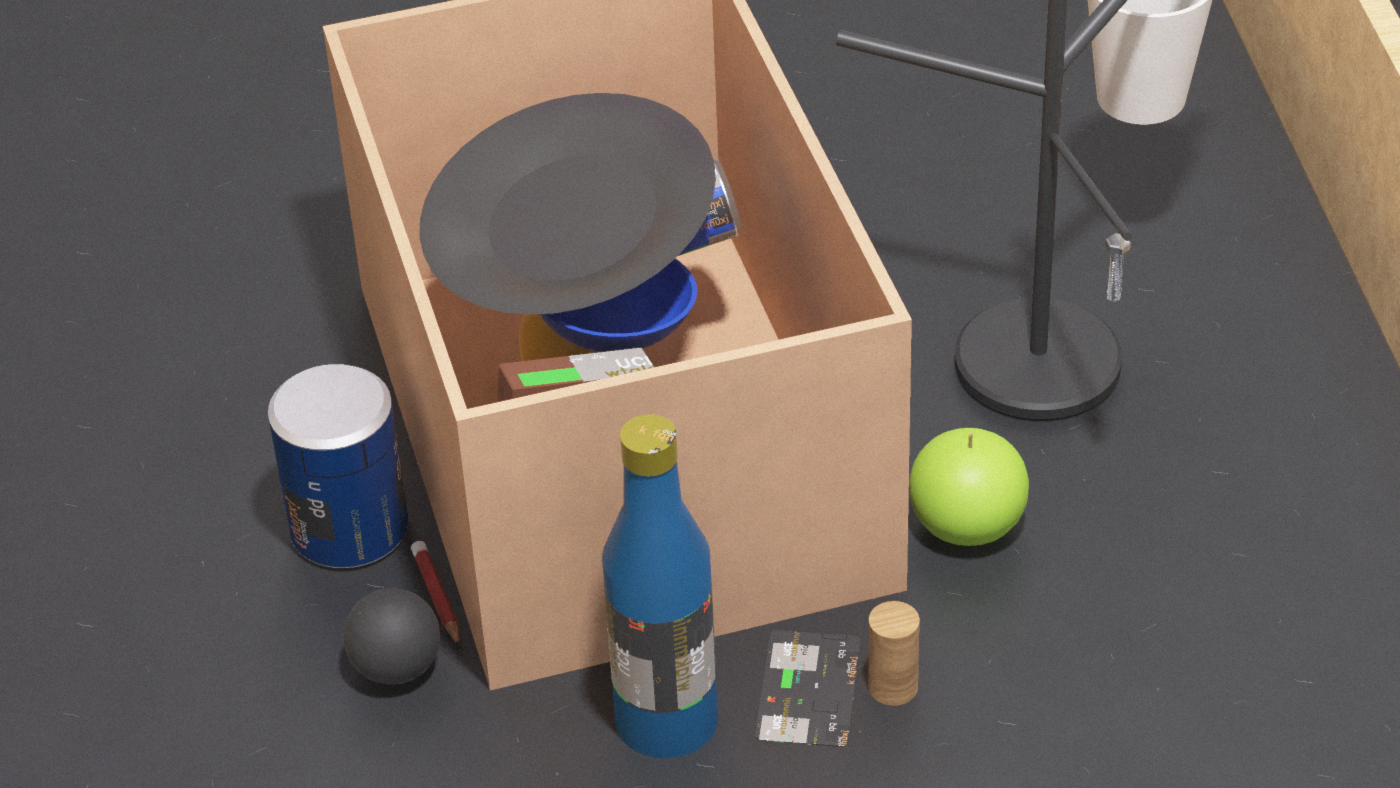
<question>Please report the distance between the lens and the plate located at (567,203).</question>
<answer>6.1 feet</answer>
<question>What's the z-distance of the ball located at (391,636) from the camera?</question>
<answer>5.7 feet</answer>
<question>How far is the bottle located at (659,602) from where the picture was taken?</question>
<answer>5.4 feet</answer>
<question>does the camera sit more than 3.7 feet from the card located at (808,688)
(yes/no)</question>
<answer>Yes</answer>
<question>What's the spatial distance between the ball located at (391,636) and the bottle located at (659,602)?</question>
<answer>0.6 feet</answer>
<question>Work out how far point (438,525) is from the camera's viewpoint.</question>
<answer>6.2 feet</answer>
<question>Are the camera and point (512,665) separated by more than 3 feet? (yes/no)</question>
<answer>Yes</answer>
